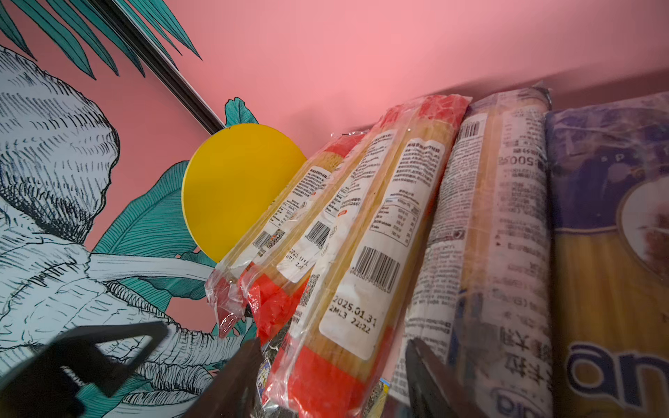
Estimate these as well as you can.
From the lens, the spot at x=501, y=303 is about 10.5 centimeters away.
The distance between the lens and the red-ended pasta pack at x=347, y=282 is 15.0 centimeters.
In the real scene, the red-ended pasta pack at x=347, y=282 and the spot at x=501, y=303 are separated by 8.0 centimeters, point to point.
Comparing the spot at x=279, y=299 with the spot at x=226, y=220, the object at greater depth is the spot at x=226, y=220.
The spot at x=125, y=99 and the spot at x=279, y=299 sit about 62.5 centimeters from each other.
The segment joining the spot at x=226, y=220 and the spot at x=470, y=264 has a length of 28.2 centimeters.
